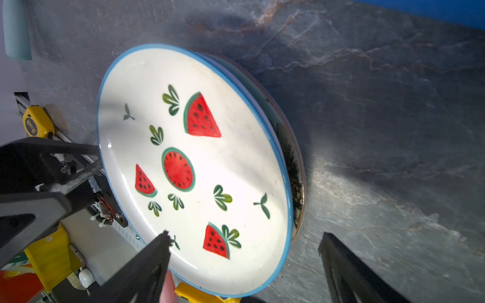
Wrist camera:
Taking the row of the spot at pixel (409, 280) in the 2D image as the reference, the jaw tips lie above it.
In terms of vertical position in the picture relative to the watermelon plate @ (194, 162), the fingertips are further down.
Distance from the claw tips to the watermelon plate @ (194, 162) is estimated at 8 centimeters.
